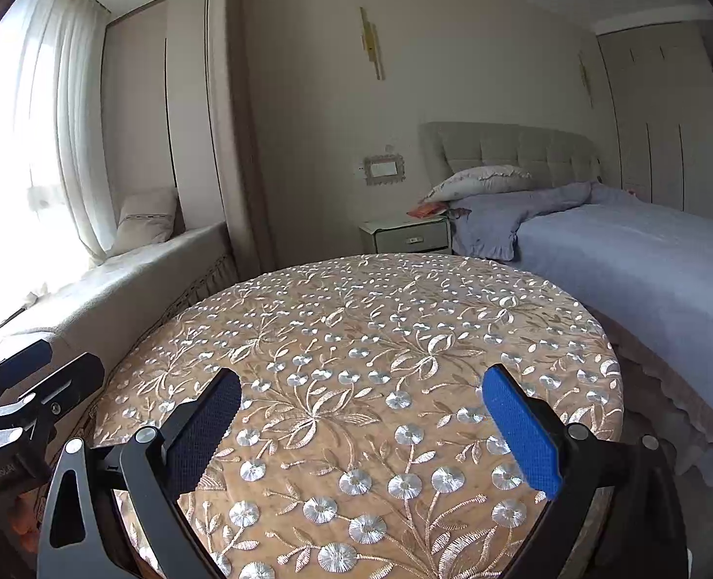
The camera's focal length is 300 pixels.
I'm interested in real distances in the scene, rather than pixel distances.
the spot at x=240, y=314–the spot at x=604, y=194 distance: 2.45 m
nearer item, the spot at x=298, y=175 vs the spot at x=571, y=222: the spot at x=571, y=222
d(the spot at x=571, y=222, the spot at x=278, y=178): 1.61 m
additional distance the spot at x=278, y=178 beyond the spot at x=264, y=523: 1.58 m
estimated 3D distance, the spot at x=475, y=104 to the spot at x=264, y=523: 2.41 m
